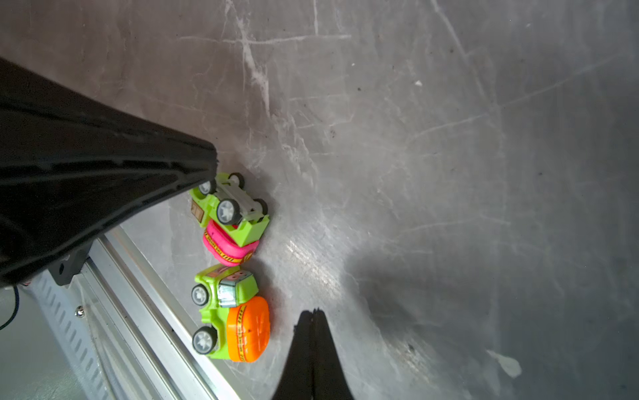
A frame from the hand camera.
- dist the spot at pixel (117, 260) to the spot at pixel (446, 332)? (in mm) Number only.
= 255
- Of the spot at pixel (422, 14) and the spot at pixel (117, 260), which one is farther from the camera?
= spot at pixel (117, 260)
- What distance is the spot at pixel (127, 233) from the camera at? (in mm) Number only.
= 192
